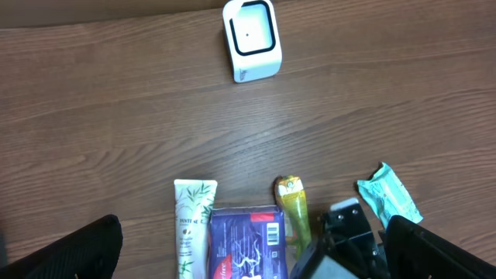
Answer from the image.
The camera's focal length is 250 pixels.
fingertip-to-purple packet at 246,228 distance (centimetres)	31.5
